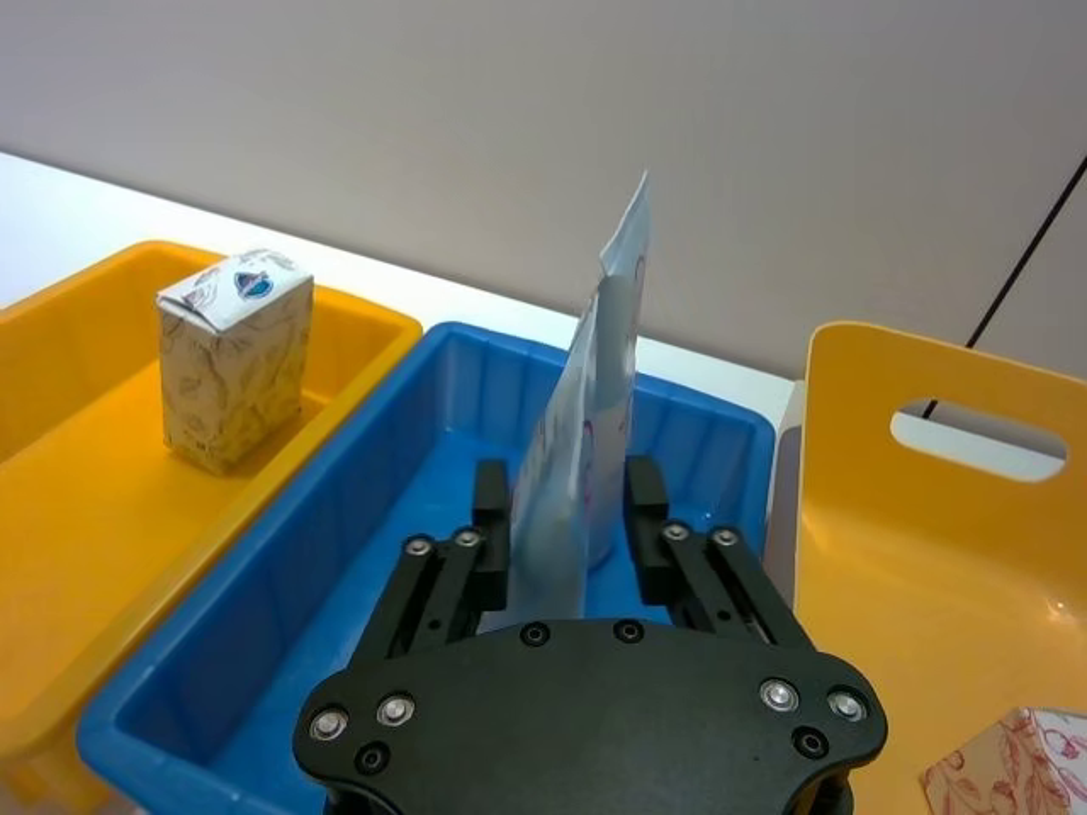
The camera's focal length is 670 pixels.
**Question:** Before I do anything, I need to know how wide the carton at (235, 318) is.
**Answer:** The width across the carton at (235, 318) works out to 0.061 m.

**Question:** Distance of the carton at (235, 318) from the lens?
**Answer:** The camera is separated from the carton at (235, 318) by 0.252 m.

